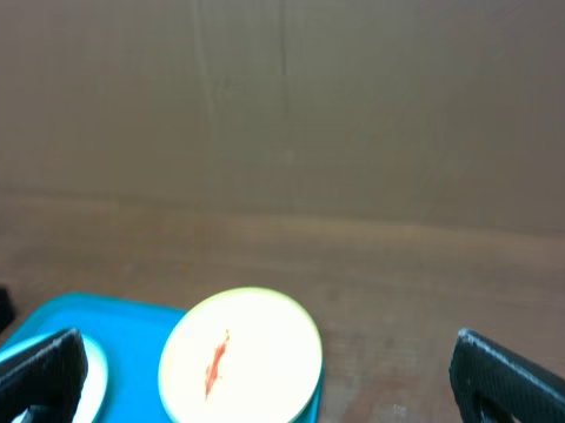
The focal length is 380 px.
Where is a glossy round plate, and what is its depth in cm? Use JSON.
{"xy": [241, 353], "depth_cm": 46.7}
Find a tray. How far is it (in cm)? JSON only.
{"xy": [126, 324], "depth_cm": 53.6}
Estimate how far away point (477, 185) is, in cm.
58.8
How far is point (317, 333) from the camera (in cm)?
46.6
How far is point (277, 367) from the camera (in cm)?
44.9
